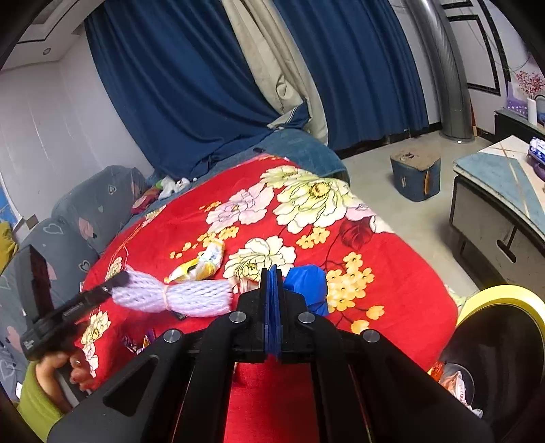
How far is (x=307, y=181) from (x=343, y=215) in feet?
0.426

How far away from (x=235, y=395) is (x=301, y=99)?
1.660 m

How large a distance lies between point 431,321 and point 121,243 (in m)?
0.844

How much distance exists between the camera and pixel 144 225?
25.55 inches

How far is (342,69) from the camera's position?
4.240ft

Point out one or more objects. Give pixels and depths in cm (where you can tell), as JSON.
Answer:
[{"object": "yellow-rimmed bin", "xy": [501, 300]}, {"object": "snack wrapper", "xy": [201, 264], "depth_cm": 28.9}, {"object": "blue bag", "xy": [308, 290], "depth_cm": 12.9}, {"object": "white foam net", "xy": [191, 295]}, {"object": "blanket", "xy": [391, 272], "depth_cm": 19.0}]

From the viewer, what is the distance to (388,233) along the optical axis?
229 millimetres

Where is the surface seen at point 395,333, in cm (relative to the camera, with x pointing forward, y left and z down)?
(14.3, -11.1, 9.7)

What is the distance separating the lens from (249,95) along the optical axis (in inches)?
54.61

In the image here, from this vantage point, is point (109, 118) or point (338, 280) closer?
point (338, 280)

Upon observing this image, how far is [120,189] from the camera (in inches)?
55.03

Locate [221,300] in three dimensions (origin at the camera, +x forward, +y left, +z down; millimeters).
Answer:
(229, 57, 89)

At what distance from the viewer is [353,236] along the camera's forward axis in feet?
0.825

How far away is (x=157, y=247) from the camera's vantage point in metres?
0.449

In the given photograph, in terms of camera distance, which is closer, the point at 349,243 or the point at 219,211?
the point at 349,243

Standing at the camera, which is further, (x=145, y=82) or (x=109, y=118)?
(x=109, y=118)

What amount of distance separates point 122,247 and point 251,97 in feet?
4.555

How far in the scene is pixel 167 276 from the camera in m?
0.343
